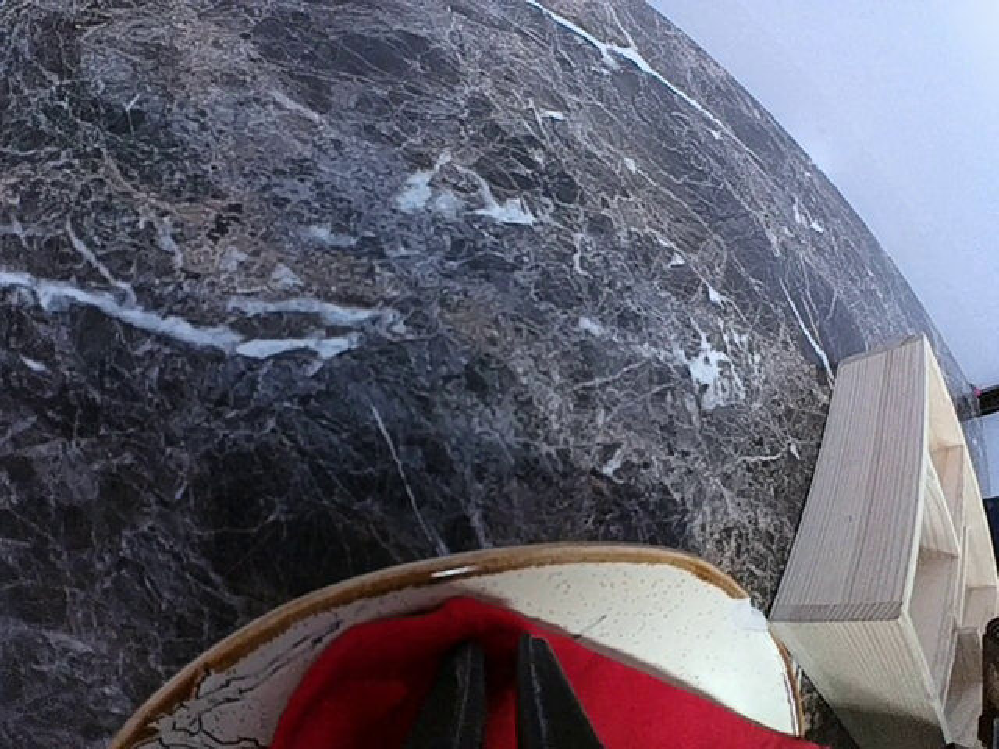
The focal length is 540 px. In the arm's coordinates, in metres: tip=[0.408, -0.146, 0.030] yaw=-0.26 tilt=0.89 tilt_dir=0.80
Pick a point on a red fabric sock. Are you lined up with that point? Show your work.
Red fabric sock: at (359, 698)
Spot straight below the gripper: (493, 654)
Gap right in the picture ≈ -0.025 m
Gap up in the picture ≈ -0.007 m
Picture right, in the arm's axes = (cos(yaw), sin(yaw)) = (cos(-0.26), sin(-0.26)) = (0.966, -0.257)
Picture up, in the arm's axes = (-sin(yaw), cos(yaw)) = (0.257, 0.966)
Move = gap right * picture right + gap up * picture up = -0.025 * (0.966, -0.257) + (-0.007) * (0.257, 0.966) = (-0.026, 0.000) m
Goal = tip + move = (0.408, -0.146) + (-0.026, 0.000) = (0.382, -0.146) m
Distance to move = sqrt((-0.026)^2 + 0.000^2) = 0.026 m
Lined up (within 0.02 m)? 0.026 >= 0.02, so no
